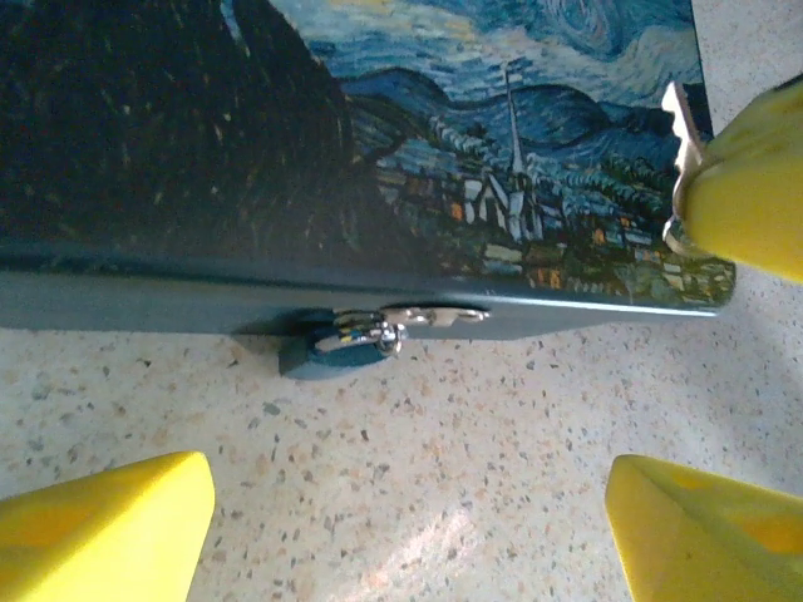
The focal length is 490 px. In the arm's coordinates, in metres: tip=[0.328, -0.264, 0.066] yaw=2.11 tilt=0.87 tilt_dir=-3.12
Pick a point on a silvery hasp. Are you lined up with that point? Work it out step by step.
Silvery hasp: pixel (432, 316)
Going straight down, the gripper lands at: (313, 461)
Offset right in the image: about -0.002 m
Offset up in the image: about 0.029 m
Image right, in the arm's axes = (cos(yaw), sin(yaw)) = (cos(2.11), sin(2.11)) = (-0.513, 0.858)
Image up, in the arm's axes = (-sin(yaw), cos(yaw)) = (-0.858, -0.513)
Move = offset right * image right + offset up * image up = -0.002 * (-0.513, 0.858) + 0.029 * (-0.858, -0.513) = (-0.024, -0.017) m
Goal = tip + move = (0.328, -0.264) + (-0.024, -0.017) = (0.304, -0.281) m
Length of the move = sqrt((-0.024)^2 + (-0.017)^2) = 0.029 m
Lined up (within 0.02 m)? 0.029 >= 0.02, so no
